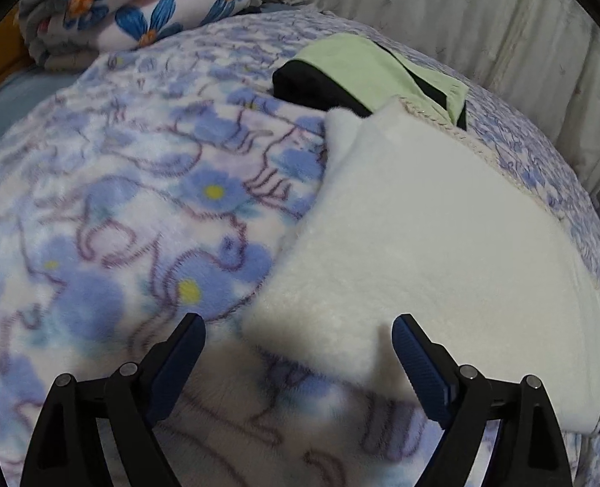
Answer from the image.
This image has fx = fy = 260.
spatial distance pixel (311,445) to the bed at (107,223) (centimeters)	17.1
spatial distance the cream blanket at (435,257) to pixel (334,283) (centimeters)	7.7
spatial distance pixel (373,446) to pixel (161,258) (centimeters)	15.4
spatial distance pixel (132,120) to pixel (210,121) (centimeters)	8.5
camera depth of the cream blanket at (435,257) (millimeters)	149
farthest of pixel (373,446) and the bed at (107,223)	bed at (107,223)
